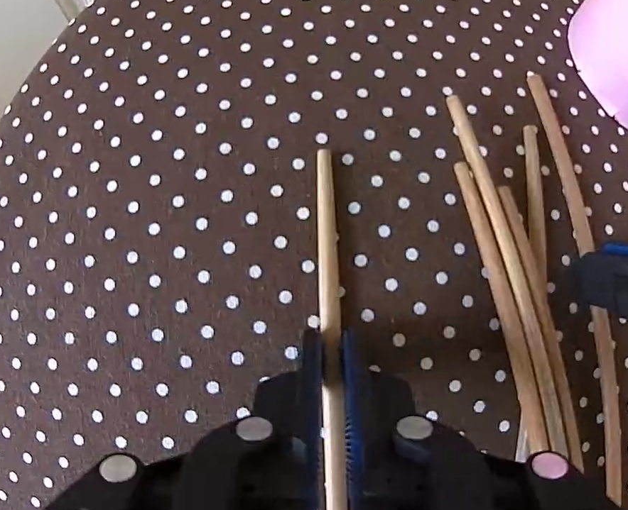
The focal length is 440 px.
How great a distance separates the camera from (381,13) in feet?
0.510

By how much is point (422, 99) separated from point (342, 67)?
31 mm

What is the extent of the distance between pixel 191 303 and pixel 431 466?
0.088 m

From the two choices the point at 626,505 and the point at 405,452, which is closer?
the point at 405,452

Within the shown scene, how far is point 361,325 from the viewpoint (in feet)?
0.430

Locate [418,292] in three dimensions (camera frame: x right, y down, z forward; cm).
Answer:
(3.2, 1.2, 13.3)

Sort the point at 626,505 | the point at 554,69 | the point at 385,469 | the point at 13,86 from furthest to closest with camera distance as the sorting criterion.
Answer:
1. the point at 13,86
2. the point at 554,69
3. the point at 626,505
4. the point at 385,469

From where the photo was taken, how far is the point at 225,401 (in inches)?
4.93

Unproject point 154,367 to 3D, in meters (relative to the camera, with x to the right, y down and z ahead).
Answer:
(-0.049, 0.035, 0.126)

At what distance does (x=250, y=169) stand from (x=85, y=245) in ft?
0.204

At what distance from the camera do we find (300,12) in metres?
0.154

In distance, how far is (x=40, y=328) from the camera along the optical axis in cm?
12.7

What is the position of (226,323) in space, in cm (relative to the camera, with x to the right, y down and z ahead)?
(-2.6, 2.1, 13.0)

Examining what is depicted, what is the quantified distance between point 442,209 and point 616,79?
99 mm

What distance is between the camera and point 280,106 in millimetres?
145

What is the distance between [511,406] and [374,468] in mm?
75

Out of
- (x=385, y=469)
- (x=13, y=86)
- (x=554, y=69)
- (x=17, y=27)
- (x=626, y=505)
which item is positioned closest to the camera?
(x=385, y=469)

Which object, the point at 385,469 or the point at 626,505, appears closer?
the point at 385,469

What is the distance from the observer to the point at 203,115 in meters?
0.144

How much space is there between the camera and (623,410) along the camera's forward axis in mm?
125

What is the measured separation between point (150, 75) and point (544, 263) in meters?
0.157

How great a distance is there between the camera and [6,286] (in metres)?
0.129
